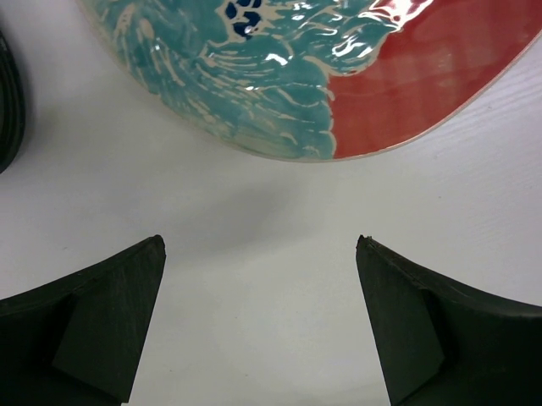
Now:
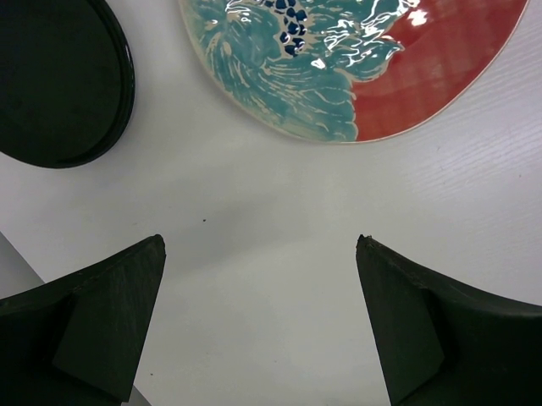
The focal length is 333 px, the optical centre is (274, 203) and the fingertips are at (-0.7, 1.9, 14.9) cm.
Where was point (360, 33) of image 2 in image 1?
[340, 5]
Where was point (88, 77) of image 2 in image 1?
out of view
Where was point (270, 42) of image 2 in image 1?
[211, 18]
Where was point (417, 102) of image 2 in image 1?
[415, 106]
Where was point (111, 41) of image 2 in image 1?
out of view
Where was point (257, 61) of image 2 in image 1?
[193, 47]
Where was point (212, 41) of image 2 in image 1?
[123, 19]
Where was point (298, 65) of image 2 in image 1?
[253, 52]
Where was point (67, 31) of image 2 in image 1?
out of view
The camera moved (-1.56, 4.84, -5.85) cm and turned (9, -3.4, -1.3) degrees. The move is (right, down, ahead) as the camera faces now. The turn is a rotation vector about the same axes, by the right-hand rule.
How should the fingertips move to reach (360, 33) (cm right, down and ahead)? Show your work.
Same point in image 1: (340, 5)
Lens distortion: small
With the camera's turn undone = (340, 5) rotated by (-9, 3.4, 1.3) degrees = (359, 70)
Parallax in y = 70 - 33 = 37 px
Pixels from centre = 70 - 203 = -133 px
Depth = (focal length · move down - pixels from centre · move ahead) / parallax = (333 · 4.84 - (-133) · (-5.85)) / 37 = (1611.72 - 778.05) / 37 = 833.67 / 37 = 22.5 cm
Right of the camera = (x - centre x) · depth / focal length = (360 - 274) · 22.5 / 333 = 5.8 cm
Down from the camera = (y - centre y) · depth / focal length = (33 - 203) · 22.5 / 333 = -11.5 cm
From the fingertips = (right, down, depth) - fingertips = (5.8, -11.5, 22.5) - (-0.7, 1.9, 14.9) = (6.5, -13.4, 7.6) cm
Is that point where the fingertips would close? no
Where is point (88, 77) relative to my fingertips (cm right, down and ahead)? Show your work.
Same point in image 1: out of view, so can't triangulate
Depth ≈ 24.4 cm
Right of the camera ≈ -13.8 cm
Down from the camera ≈ -9.4 cm
From the fingertips = (right, down, depth) - fingertips = (-13.8, -9.4, 24.4) - (-0.7, 1.9, 14.9) = (-13.1, -11.3, 9.5) cm
Is that point where the fingertips would close? no
